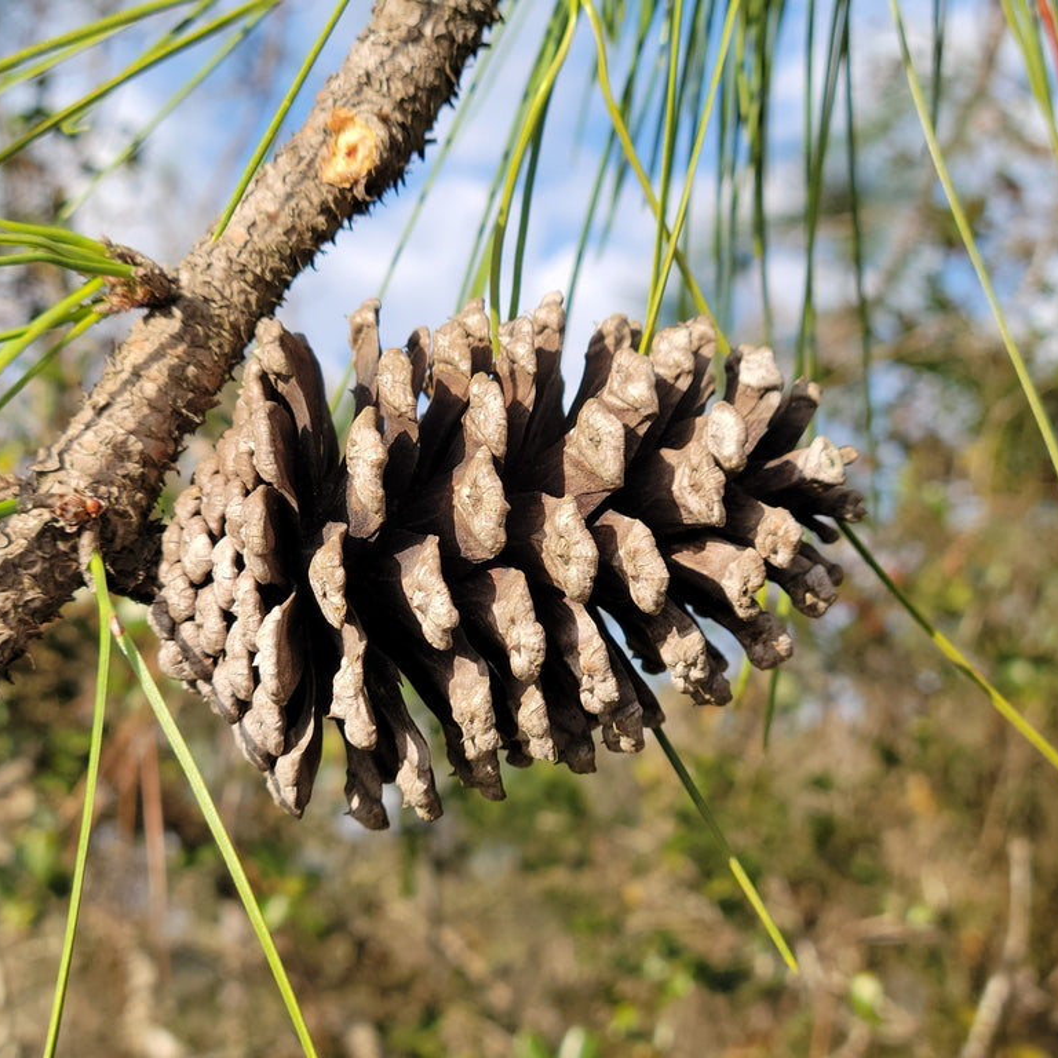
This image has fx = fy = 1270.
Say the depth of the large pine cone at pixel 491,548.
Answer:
7.8 inches
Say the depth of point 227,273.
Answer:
8.4 inches
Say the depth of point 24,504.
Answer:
7.9 inches
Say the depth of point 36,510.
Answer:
7.9 inches
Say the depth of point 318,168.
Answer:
8.4 inches
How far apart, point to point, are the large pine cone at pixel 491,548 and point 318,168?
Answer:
2.8 inches
